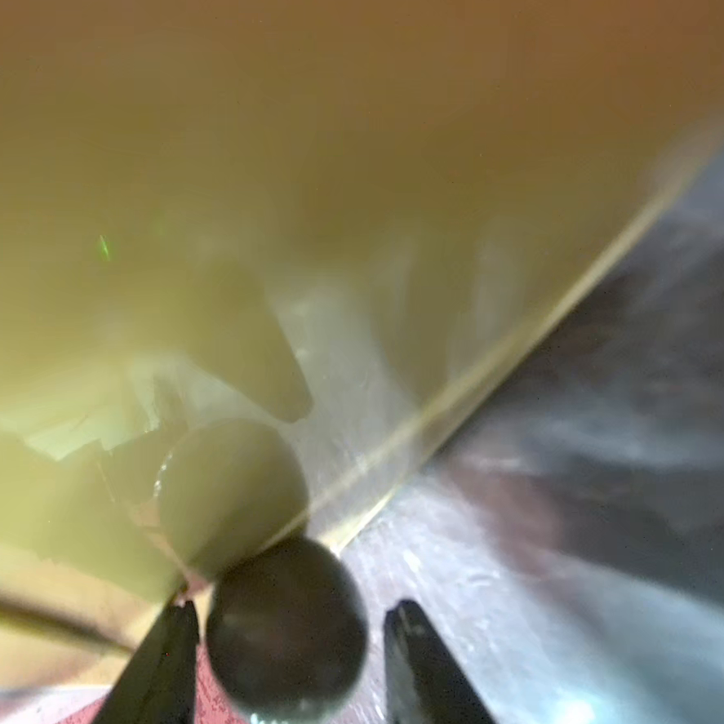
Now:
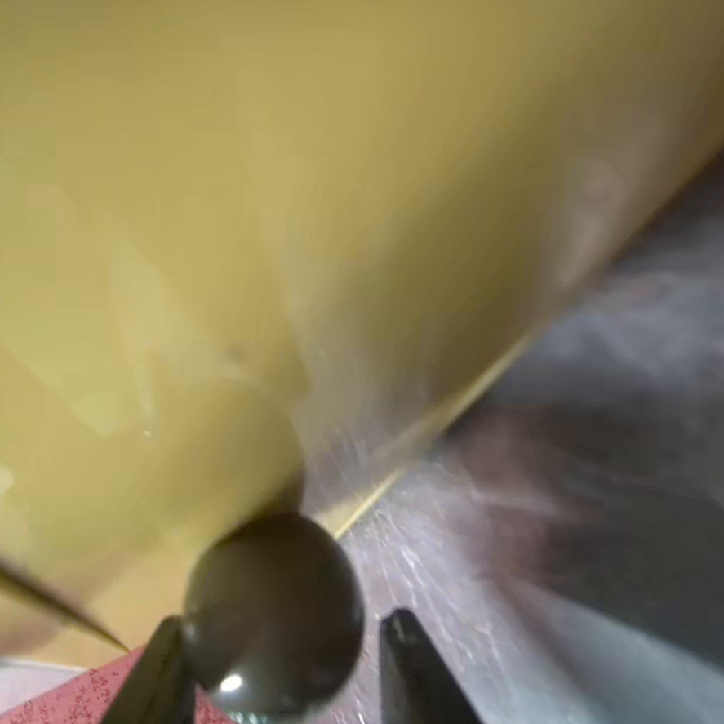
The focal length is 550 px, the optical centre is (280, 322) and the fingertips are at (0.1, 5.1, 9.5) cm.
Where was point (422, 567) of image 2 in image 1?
[423, 570]
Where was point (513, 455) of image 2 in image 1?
[498, 467]
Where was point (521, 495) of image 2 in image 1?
[507, 502]
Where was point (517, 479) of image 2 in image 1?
[503, 489]
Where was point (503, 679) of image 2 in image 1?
[502, 669]
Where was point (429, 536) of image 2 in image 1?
[427, 542]
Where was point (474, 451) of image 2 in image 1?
[462, 467]
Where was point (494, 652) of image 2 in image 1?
[492, 645]
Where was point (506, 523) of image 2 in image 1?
[497, 527]
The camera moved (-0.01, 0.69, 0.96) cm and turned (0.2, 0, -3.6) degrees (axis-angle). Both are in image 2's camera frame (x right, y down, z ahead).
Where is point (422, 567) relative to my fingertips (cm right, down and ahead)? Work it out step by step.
In image 1: (423, 570)
Lens distortion: small, but non-square pixels can throw off triangulation
Depth ≈ 11.7 cm
Right of the camera ≈ 3.0 cm
Down from the camera ≈ 4.9 cm
From the fingertips = (right, down, depth) − fingertips = (3.0, 4.9, 11.7) − (0.1, 5.1, 9.5) = (2.9, -0.2, 2.2) cm
Would closing now pinch that exact spot? no
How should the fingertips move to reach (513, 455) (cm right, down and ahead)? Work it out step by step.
In image 1: (498, 467)
Lens distortion: small
Corrected for the turn = (498, 467) rotated by (-0.2, 0, 3.6) degrees = (489, 482)
Shift in y = 482 − 455 = 27 px
Pixels from centre = 482 − 322 = 160 px
Depth = (focal length × move down − pixels from centre × move ahead) / shift = (550 × 0.69 − 160 × 0.96) / 27 = (379.5 − 153.6) / 27 = 225.9 / 27 = 8.4 cm
Right of the camera = (x − centre x) × depth / focal length = (513 − 280) × 8.4 / 550 = 3.6 cm
Down from the camera = (y − centre y) × depth / focal length = (455 − 322) × 8.4 / 550 = 2.0 cm
From the fingertips = (right, down, depth) − fingertips = (3.6, 2.0, 8.4) − (0.1, 5.1, 9.5) = (3.5, -3.1, -1.1) cm
Would closing now pinch that exact spot? no
